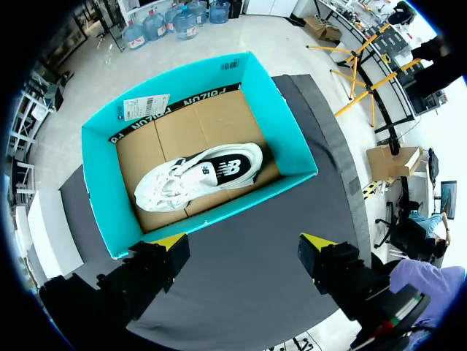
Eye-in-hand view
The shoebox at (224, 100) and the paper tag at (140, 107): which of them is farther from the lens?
shoebox
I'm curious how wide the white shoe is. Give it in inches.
3.0
